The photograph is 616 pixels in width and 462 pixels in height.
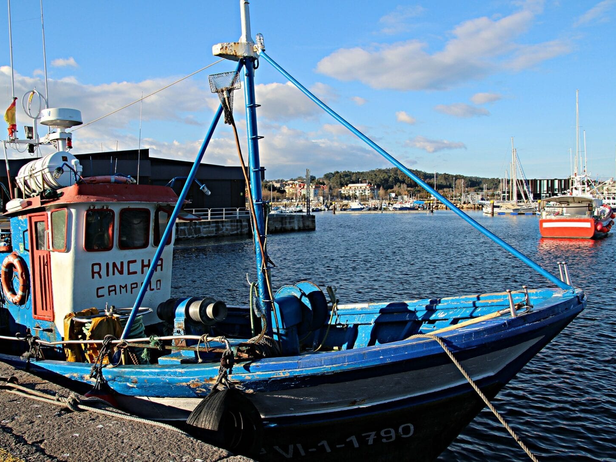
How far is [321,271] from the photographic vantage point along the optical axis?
96.4 feet

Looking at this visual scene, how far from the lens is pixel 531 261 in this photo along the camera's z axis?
6.75m

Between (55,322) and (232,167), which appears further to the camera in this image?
(232,167)

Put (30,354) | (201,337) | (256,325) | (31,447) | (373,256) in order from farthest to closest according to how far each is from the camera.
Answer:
(373,256) → (256,325) → (30,354) → (201,337) → (31,447)

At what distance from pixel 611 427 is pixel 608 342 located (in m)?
5.54

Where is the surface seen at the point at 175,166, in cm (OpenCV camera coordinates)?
(-1532, -750, 5608)

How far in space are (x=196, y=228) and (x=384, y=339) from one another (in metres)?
39.9

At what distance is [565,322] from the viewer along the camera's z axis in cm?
684

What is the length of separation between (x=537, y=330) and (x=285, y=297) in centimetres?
408

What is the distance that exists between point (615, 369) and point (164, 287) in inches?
440

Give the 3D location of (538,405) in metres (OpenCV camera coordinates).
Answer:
(4.94, 3.74, 10.32)

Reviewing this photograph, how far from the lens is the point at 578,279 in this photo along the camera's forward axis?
81.7ft

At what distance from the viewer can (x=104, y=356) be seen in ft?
23.6

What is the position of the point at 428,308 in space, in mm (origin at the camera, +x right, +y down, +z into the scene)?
(2271, 1460, 9082)

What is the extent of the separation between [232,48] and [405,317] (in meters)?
5.60

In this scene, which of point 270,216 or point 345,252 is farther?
point 270,216

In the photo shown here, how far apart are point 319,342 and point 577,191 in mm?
79805

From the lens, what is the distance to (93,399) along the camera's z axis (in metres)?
6.43

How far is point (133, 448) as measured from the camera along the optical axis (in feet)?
17.0

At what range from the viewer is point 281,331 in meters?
7.95

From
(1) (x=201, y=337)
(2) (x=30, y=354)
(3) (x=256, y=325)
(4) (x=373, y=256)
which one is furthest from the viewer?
(4) (x=373, y=256)

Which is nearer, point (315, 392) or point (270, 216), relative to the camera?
point (315, 392)

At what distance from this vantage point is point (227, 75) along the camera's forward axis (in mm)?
7433
